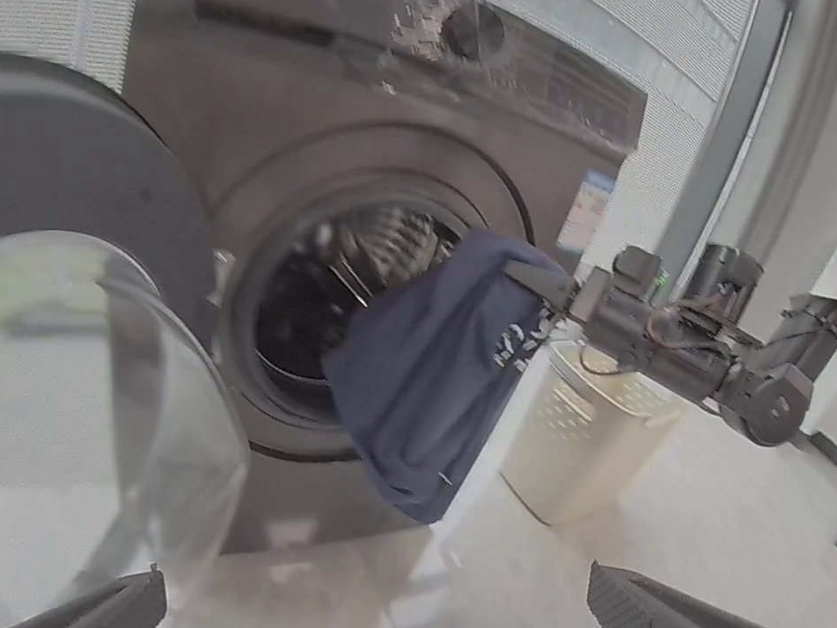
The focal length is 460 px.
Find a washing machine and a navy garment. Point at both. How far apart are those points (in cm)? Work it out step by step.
Washing machine: at (353, 114), depth ≈ 39.4 cm
Navy garment: at (423, 373), depth ≈ 44.0 cm
Offset across the image ≈ 24.8 cm
Depth offset = 44.0 - 39.4 = 4.6 cm
Straight-line distance = √(offset across the image² + depth offset²) = √(24.8² + 4.6²) = 25.2 cm
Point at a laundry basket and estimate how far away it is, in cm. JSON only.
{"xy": [588, 433], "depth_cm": 85.2}
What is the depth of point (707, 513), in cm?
115.1
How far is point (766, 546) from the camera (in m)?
1.06
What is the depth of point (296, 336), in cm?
69.6
